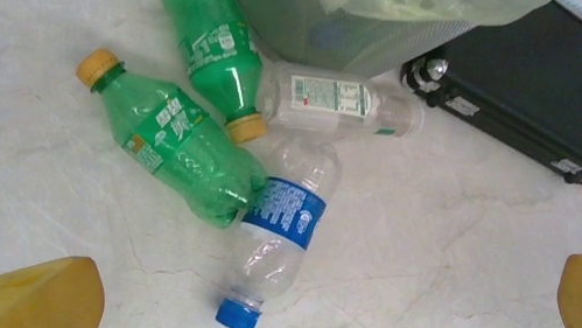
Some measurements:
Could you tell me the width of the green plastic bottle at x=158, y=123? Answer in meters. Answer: 0.057
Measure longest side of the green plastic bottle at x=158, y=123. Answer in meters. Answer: 0.161
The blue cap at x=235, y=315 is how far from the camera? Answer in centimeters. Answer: 33.1
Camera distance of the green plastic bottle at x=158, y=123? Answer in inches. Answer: 12.7
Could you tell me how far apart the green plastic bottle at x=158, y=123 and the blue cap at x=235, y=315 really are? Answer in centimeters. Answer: 15.0
